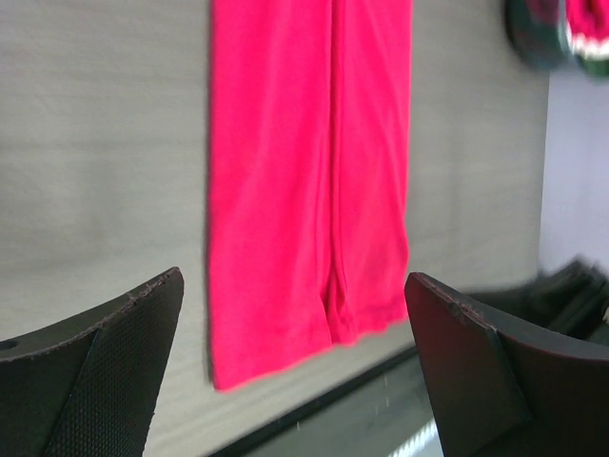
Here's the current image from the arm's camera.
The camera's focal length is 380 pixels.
Compute the distance between the fingertips and the red cloth at pixel column 309, row 86.
Options: 0.09 m | 0.20 m
0.20 m
